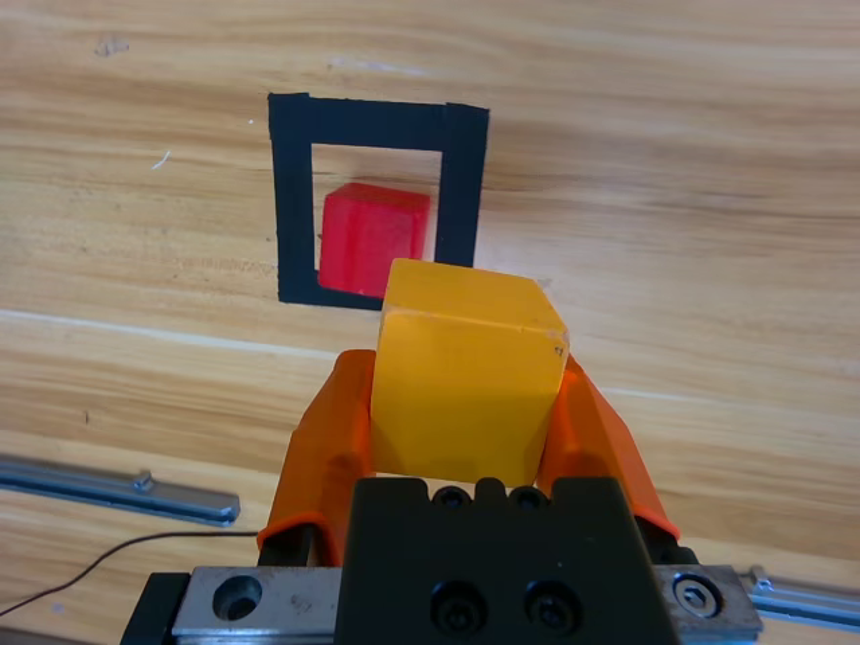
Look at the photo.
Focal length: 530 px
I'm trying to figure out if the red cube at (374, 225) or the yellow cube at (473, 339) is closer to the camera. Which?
It looks like the yellow cube is nearer.
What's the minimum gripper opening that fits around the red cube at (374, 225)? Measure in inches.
That'd be about 1.7 inches.
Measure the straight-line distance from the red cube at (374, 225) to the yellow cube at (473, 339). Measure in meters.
About 0.115 meters, straight-line.
